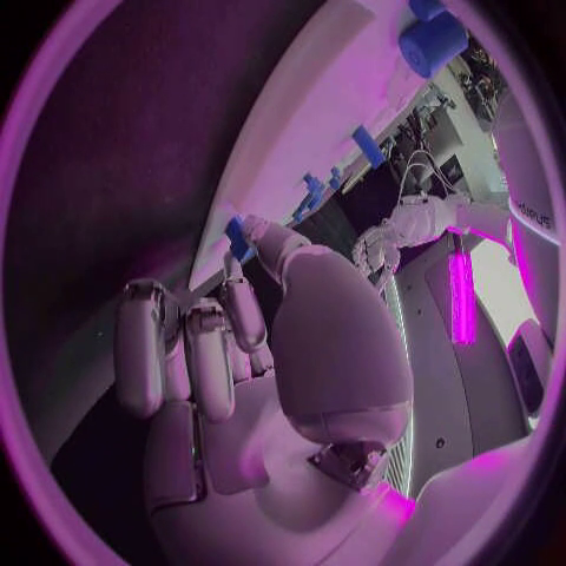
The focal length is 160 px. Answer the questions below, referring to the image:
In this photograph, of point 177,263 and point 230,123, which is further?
point 177,263

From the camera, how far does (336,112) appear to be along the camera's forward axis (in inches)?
2.80

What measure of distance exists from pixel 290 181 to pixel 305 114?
5.6 cm

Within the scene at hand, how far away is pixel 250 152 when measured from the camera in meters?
0.068

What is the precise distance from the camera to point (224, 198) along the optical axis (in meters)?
0.088

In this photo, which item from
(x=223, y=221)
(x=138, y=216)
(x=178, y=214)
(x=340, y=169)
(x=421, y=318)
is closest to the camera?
(x=138, y=216)

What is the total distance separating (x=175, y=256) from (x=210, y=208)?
0.134ft

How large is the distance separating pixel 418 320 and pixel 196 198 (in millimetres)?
2569

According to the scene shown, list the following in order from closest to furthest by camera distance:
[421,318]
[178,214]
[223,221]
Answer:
[178,214], [223,221], [421,318]

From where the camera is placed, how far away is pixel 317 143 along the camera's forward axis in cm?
9.2

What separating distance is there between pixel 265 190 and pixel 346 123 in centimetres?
7.7

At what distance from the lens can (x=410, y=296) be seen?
2.007m

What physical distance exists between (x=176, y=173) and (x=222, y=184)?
29 millimetres

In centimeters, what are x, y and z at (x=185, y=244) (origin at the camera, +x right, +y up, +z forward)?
(-6.9, 2.3, 10.5)

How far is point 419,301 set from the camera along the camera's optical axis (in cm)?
182.2

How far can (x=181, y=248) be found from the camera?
0.103 meters

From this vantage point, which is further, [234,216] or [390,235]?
[390,235]

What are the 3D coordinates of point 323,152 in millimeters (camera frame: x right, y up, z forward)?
(38, 88, 115)

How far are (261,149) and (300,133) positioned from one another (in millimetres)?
23

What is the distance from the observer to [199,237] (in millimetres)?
115

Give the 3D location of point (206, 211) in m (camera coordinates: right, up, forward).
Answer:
(-0.048, 0.039, 0.098)

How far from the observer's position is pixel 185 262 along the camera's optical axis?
0.403ft
